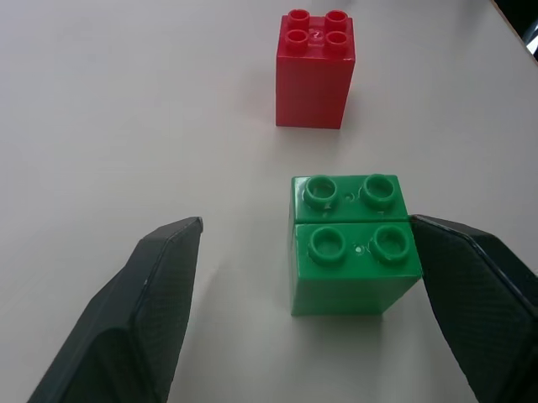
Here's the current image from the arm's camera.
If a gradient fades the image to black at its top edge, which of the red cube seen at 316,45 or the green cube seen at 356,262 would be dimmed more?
the red cube
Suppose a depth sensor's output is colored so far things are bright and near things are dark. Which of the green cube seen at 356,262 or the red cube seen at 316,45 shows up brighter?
the red cube
